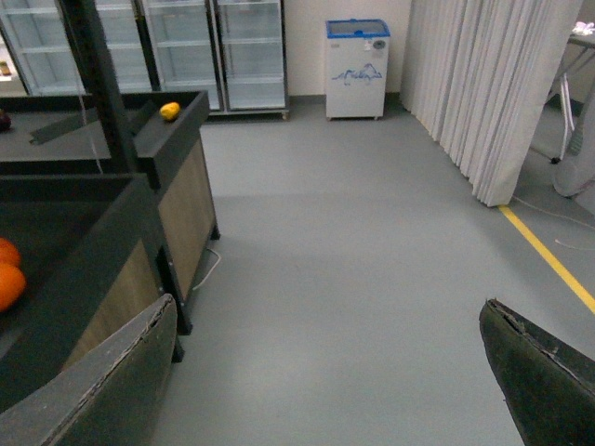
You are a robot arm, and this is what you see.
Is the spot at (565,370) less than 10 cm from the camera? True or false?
true
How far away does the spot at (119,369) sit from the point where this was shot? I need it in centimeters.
It's 7.2 cm away.
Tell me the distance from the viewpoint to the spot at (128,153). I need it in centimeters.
Maybe 92.5 cm.
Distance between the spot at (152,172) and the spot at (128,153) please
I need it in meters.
It comes to 0.071 m.
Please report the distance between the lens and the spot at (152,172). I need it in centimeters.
Roughly 96.1 cm.
